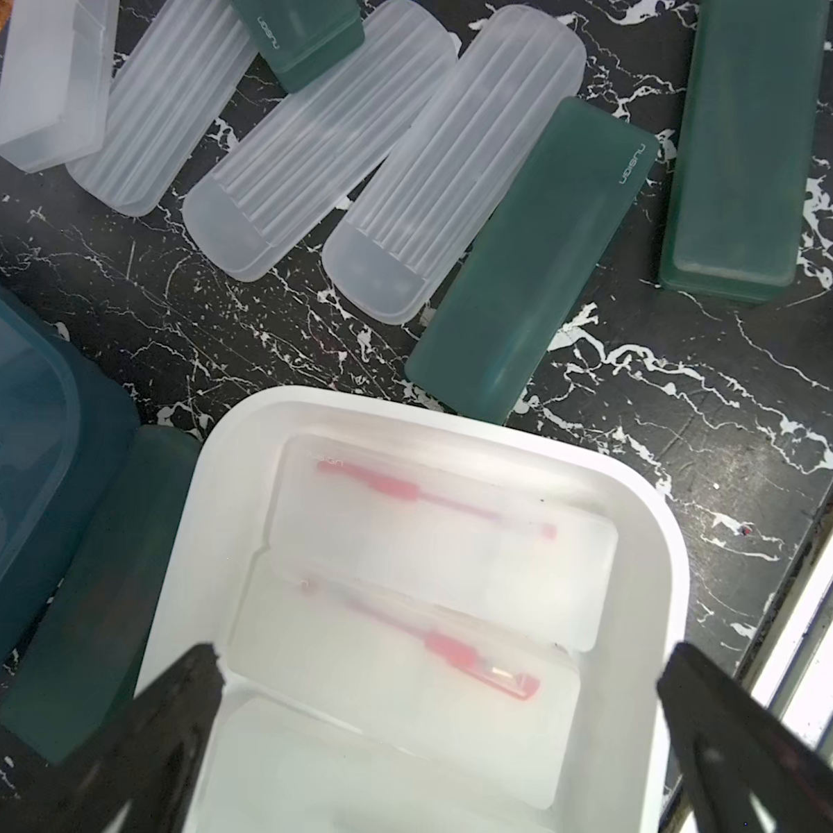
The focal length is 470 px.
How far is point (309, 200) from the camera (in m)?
0.324
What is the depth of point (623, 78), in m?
0.317
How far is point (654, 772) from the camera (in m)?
0.197
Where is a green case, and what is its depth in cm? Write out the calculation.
Pixel: (541, 244)
Edge pixels: (481, 231), (582, 289)
Size in the image = sqrt((582 - 481)**2 + (289 - 231)**2) = 116 px
True size ~ 7.1 cm
Distance = focal length * true size / size in the image = 470 * 7.1 / 116 = 28.8 cm
